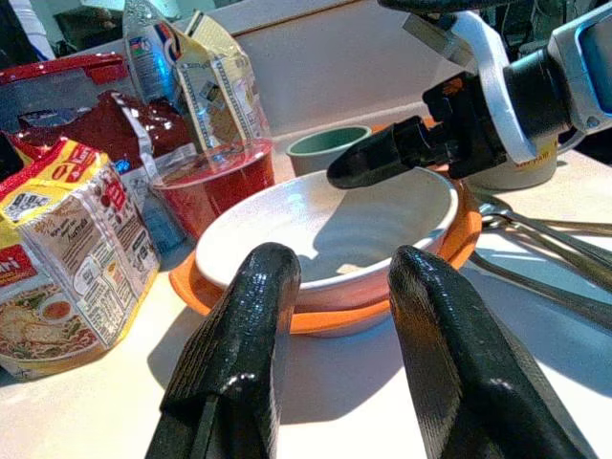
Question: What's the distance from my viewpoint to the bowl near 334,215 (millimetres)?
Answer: Approximately 301 millimetres

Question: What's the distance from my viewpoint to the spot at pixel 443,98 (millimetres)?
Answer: Approximately 215 millimetres

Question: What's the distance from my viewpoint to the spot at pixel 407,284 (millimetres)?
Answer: Approximately 87 millimetres

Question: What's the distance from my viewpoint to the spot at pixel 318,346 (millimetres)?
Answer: Approximately 245 millimetres

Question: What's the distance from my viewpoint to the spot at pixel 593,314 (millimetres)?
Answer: Approximately 208 millimetres

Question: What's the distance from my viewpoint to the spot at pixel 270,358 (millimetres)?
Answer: Approximately 62 millimetres

